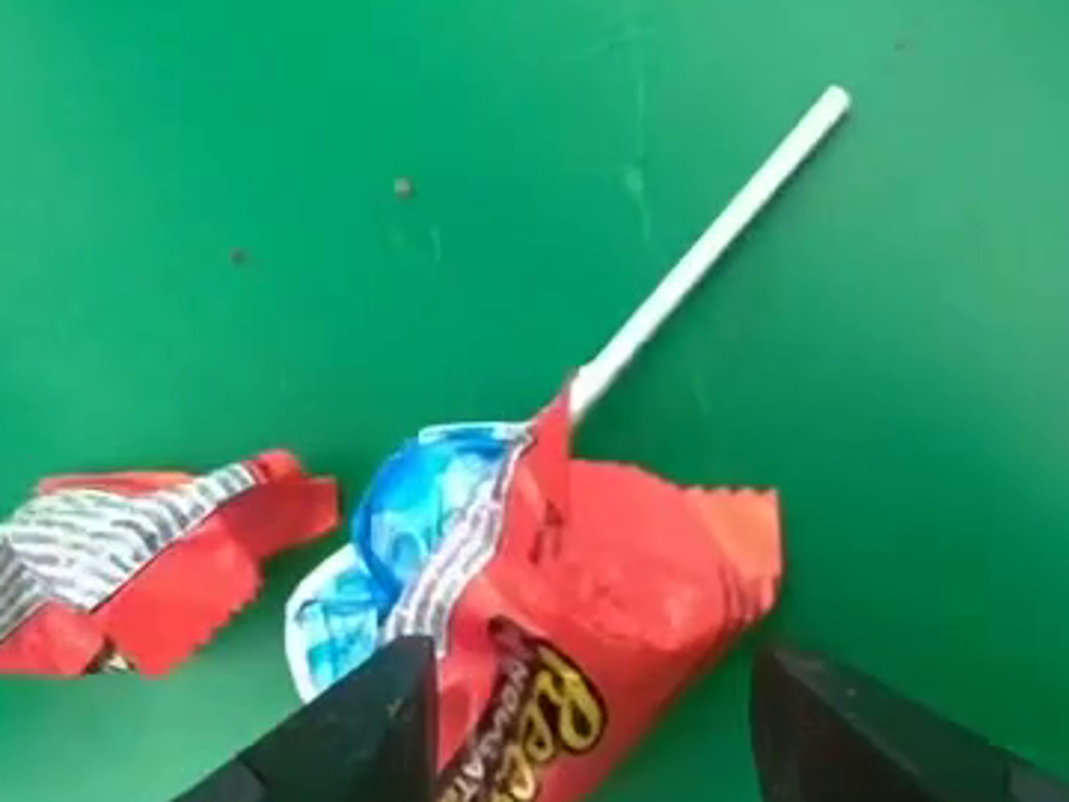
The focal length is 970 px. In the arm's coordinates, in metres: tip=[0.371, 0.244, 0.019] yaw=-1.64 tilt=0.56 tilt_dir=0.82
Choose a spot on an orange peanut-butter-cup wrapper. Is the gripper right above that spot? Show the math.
Orange peanut-butter-cup wrapper: pixel (530, 714)
Going straight down, the gripper lands at: (602, 681)
Error right in the image: about -0.004 m
Error up in the image: about -0.002 m
Image right, in the arm's axes = (cos(yaw), sin(yaw)) = (cos(-1.64), sin(-1.64)) = (-0.069, -0.998)
Image up, in the arm's axes = (-sin(yaw), cos(yaw)) = (0.998, -0.069)
Move = error right * image right + error up * image up = -0.004 * (-0.069, -0.998) + (-0.002) * (0.998, -0.069) = (-0.002, 0.004) m
Goal = tip + move = (0.371, 0.244) + (-0.002, 0.004) = (0.369, 0.248) m
Length of the move = sqrt((-0.002)^2 + 0.004^2) = 0.004 m
Lined up (within 0.02 m)? 0.004 < 0.02, so yes
